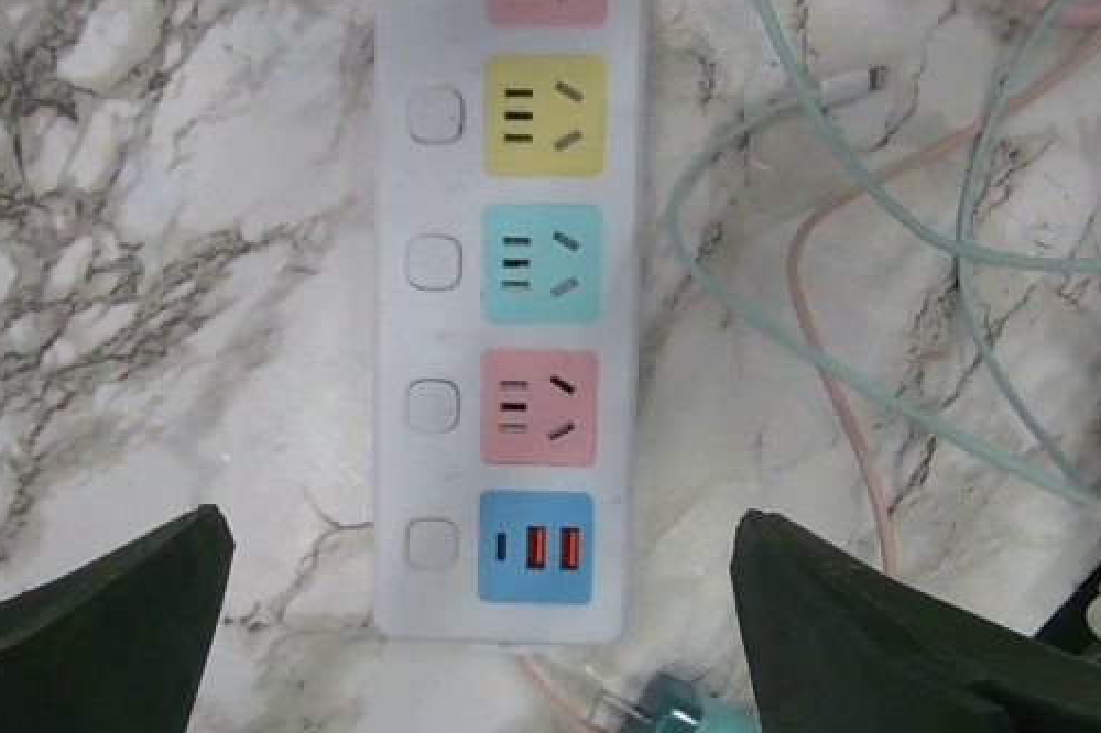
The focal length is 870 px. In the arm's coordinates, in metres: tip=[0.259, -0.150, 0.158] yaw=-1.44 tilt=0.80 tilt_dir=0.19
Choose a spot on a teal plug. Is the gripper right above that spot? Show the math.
Teal plug: pixel (683, 729)
Spot straight below the gripper: (523, 461)
Error right in the image ≈ 0.051 m
Error up in the image ≈ -0.089 m
Image right, in the arm's axes = (cos(yaw), sin(yaw)) = (cos(-1.44), sin(-1.44)) = (0.130, -0.991)
Image up, in the arm's axes = (-sin(yaw), cos(yaw)) = (0.991, 0.130)
Move = error right * image right + error up * image up = 0.051 * (0.130, -0.991) + (-0.089) * (0.991, 0.130) = (-0.082, -0.062) m
Target = tip + move = (0.259, -0.150) + (-0.082, -0.062) = (0.177, -0.212) m
Length of the move = sqrt((-0.082)^2 + (-0.062)^2) = 0.103 m
Lined up (within 0.02 m)? 0.103 >= 0.02, so no
